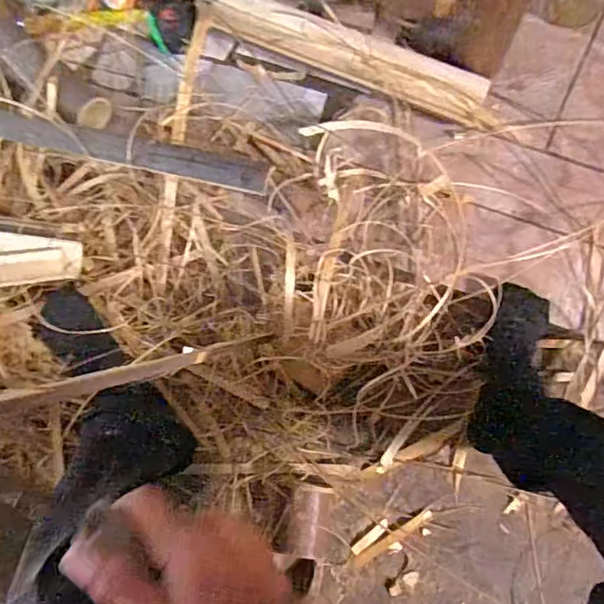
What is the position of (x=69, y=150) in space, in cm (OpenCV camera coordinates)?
(-37.9, -24.2, 88.9)

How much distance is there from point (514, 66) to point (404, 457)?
59.5 centimetres

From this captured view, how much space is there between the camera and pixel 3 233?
79.3cm

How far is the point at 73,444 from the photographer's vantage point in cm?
72.3

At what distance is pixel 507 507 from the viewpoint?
2.547 feet

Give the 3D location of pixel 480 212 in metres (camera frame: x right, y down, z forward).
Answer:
(0.253, -0.123, 0.821)

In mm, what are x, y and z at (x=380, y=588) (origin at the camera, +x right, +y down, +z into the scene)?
(114, 420, 763)

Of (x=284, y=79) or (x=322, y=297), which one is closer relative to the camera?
(x=322, y=297)

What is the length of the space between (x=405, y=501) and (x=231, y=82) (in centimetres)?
77.7

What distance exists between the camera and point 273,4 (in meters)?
0.877

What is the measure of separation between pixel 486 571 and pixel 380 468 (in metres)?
0.208

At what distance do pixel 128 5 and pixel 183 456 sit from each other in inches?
28.41

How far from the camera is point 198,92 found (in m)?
0.834

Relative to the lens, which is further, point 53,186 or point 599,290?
point 53,186

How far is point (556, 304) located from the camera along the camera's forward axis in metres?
0.805

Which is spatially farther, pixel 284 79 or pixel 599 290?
pixel 284 79

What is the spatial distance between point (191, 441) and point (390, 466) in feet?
0.984

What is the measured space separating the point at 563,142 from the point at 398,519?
23.37 inches

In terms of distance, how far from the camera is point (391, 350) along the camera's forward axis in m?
0.782

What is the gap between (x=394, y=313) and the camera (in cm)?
76.8

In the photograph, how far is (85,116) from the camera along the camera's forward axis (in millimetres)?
892
